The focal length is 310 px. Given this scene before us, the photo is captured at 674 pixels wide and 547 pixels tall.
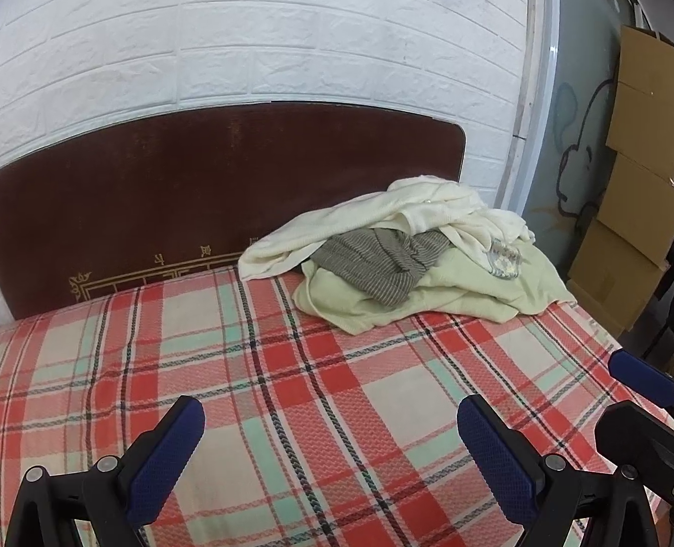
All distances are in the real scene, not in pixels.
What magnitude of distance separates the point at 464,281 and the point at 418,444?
0.690 feet

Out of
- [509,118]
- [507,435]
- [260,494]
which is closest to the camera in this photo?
[507,435]

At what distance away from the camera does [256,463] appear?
0.684ft

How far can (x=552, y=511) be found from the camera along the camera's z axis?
0.039 m

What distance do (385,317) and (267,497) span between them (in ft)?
0.742

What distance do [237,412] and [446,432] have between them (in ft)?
0.646

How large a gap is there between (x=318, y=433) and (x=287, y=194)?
0.311 metres

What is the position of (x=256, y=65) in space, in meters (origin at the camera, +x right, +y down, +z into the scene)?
(-0.101, -0.274, 0.324)

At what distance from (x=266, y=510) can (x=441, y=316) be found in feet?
0.998

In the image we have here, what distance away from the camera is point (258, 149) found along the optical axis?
0.368 meters

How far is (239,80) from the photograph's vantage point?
326mm

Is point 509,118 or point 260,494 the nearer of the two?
point 260,494

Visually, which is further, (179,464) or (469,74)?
(469,74)

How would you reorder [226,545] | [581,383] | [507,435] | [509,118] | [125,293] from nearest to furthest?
[507,435]
[226,545]
[581,383]
[125,293]
[509,118]

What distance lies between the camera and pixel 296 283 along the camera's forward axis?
1.336 ft

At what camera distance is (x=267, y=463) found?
0.690 ft

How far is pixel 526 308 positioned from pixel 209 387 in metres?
0.429

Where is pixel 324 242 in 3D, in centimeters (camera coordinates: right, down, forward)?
(-1.7, -4.2, 41.1)

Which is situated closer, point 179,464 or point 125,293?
point 179,464

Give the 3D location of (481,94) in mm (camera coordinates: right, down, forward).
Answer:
(279, -356, 479)

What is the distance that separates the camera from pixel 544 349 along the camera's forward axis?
0.349m

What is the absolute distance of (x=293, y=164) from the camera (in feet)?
1.309

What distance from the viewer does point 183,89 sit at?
0.301 metres
